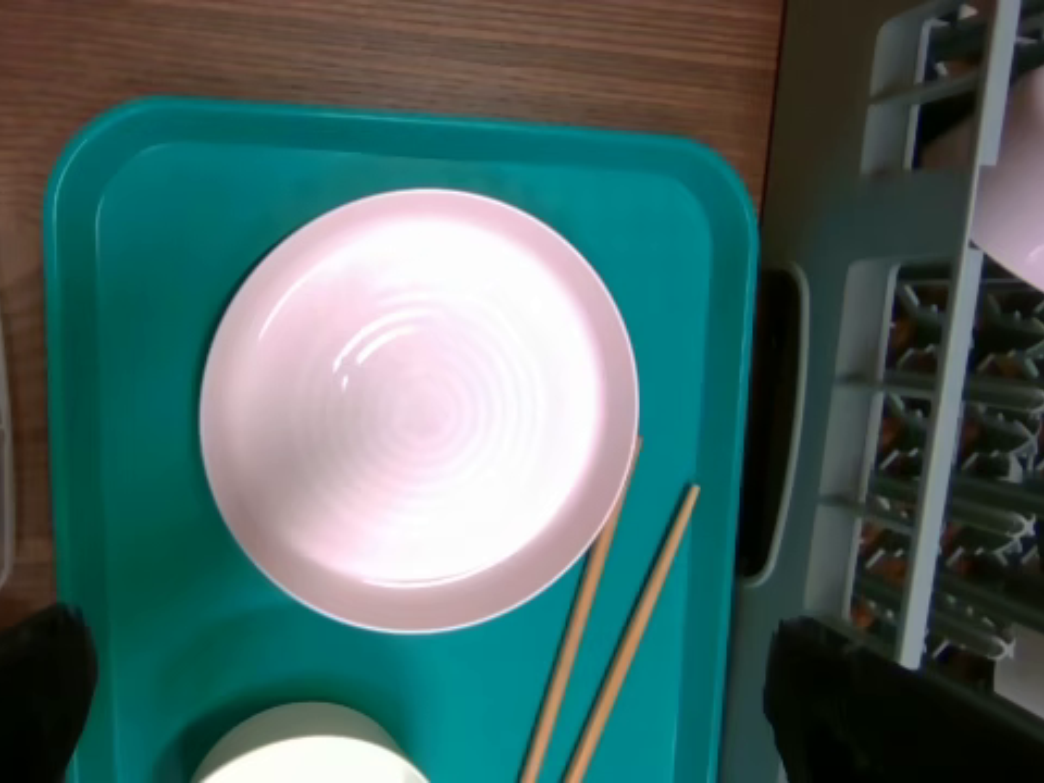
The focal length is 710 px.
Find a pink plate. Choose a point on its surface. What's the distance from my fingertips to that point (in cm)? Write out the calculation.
Where the fingertips would meet: pixel (426, 643), depth: about 9.5 cm
Pink plate: pixel (418, 399), depth: about 30.8 cm
Ahead = object depth - fingertip depth = 30.8 - 9.5 = 21.3 cm
Right of the fingertips: about -0.5 cm
Down from the fingertips: about -3.1 cm
Distance = sqrt(ahead^2 + right^2 + down^2) = sqrt(21.3^2 + (-0.5)^2 + (-3.1)^2) = 21.5 cm
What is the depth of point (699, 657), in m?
0.355
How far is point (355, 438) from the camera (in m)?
0.304
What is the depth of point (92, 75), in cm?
26.9
